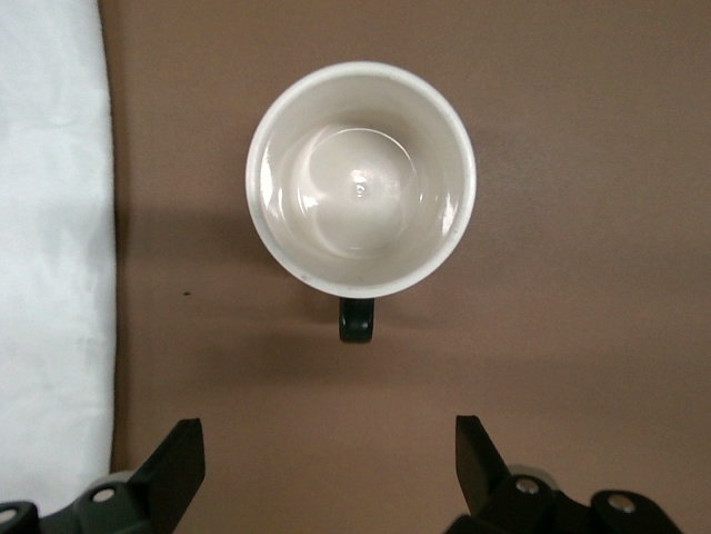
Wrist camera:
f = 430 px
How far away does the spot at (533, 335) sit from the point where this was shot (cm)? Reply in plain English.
Approximately 27.3 centimetres.
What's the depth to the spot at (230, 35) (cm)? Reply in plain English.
It's about 25.2 centimetres away.
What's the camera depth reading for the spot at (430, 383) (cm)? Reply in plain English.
27.9 centimetres.
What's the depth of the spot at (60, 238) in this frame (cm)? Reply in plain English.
Its depth is about 26.3 centimetres.
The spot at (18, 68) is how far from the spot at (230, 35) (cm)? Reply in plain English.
About 12.4 centimetres apart.
